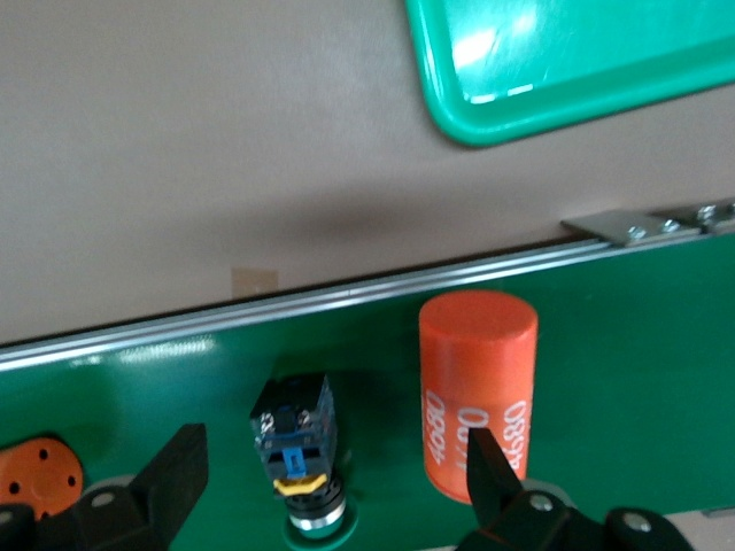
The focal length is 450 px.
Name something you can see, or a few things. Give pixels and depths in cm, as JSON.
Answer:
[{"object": "green button", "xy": [322, 534], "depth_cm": 22.3}]

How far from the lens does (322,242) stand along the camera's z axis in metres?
0.27

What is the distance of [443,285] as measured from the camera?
0.20 meters

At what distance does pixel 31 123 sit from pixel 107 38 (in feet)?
0.22

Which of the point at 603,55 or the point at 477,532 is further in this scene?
the point at 603,55

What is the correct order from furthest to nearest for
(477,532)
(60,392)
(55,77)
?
(55,77) → (60,392) → (477,532)

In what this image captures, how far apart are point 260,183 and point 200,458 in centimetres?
16.3

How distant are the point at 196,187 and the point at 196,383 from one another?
115 millimetres

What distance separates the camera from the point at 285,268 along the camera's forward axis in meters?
0.27

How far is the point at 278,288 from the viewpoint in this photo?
0.913ft

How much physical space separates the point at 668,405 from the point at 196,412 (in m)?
0.23

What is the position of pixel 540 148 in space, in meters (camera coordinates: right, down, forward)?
(0.096, -0.073, 0.250)

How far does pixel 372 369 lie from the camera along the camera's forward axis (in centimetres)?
21.4

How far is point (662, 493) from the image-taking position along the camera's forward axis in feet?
0.75

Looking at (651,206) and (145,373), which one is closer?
(145,373)

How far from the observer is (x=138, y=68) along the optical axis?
24.3cm

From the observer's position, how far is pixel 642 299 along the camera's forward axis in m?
0.20

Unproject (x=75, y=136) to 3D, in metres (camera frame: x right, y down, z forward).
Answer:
(-0.171, -0.082, 0.255)
